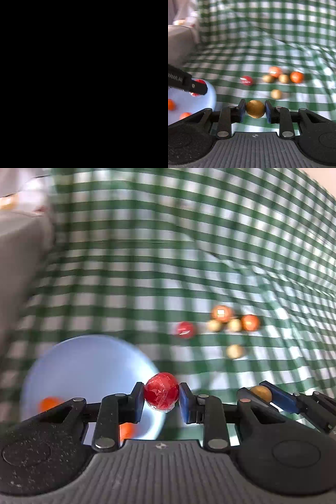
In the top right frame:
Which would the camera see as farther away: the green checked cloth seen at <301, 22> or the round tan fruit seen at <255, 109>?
the green checked cloth
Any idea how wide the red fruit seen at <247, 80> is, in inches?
approx. 1.5 inches
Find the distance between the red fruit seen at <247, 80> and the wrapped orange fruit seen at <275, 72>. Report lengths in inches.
approx. 3.4 inches
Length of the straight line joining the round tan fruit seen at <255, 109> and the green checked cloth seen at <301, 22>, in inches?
approx. 19.7 inches
